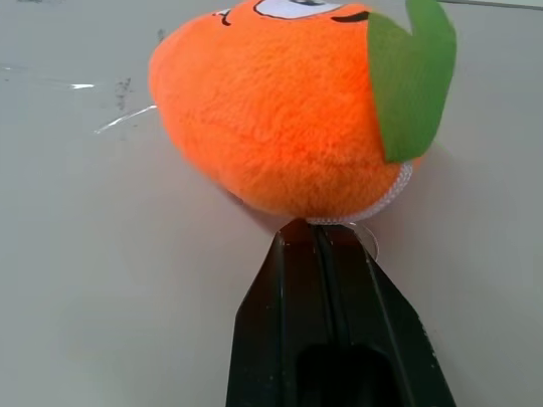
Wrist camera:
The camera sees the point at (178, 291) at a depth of 11.4 cm.
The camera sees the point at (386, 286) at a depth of 7.3 cm.
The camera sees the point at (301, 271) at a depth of 7.5 cm.
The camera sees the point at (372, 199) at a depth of 8.6 cm.
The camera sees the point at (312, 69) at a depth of 8.4 cm.
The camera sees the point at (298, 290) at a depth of 6.9 cm.
